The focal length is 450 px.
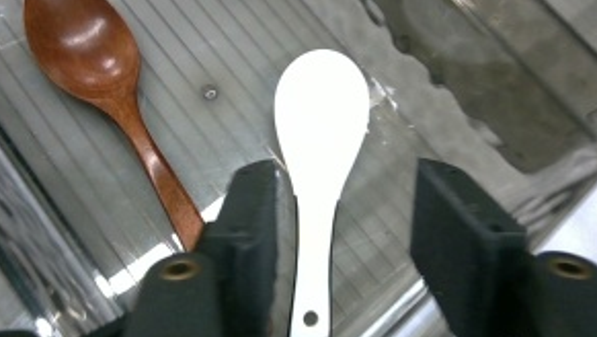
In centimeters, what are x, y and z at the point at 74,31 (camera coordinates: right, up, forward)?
(-9.3, 5.7, 18.6)

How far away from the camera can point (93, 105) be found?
0.661ft

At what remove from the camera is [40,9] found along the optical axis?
0.614 ft

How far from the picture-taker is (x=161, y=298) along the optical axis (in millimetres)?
63

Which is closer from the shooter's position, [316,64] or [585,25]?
[316,64]

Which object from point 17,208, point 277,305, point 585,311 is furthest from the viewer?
point 277,305

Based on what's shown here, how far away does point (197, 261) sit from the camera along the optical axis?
7.0 centimetres

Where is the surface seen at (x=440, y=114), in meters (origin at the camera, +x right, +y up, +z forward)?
(0.071, 0.027, 0.220)

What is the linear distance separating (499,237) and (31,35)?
0.198 meters

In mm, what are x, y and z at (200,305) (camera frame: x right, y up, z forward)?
(-13, -19, 61)

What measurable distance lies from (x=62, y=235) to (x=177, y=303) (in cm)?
14.2

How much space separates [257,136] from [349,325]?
9.4 centimetres

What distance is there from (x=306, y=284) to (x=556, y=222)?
9.2 cm

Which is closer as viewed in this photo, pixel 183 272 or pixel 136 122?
pixel 183 272

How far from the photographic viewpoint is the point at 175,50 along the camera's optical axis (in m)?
0.218

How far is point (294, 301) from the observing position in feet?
0.575

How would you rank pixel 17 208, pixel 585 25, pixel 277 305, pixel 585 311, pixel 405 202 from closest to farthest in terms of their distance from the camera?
pixel 585 311, pixel 17 208, pixel 277 305, pixel 405 202, pixel 585 25

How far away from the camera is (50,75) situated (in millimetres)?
188

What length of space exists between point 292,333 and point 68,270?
92 mm

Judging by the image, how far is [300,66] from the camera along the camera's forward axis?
20.1 centimetres

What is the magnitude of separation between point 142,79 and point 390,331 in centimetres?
16.1

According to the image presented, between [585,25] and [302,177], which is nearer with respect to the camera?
[302,177]

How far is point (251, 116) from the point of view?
0.702 feet
